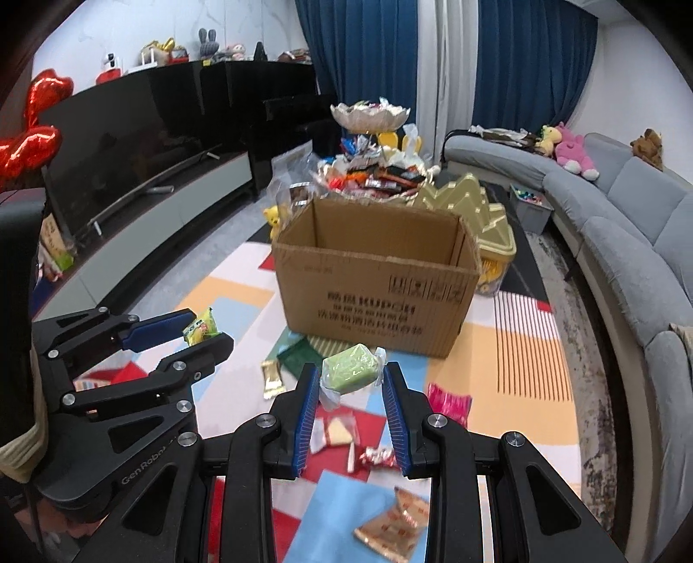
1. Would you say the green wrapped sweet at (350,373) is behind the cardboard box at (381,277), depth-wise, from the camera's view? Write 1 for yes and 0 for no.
0
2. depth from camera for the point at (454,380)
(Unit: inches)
Around 12.9 inches.
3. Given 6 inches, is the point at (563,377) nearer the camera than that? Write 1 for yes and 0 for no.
0
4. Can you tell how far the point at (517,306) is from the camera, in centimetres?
About 42.0 centimetres.
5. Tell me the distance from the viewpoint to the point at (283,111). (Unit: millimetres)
Close to 1492 millimetres.
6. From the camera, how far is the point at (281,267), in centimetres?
Roughly 30.3 centimetres.
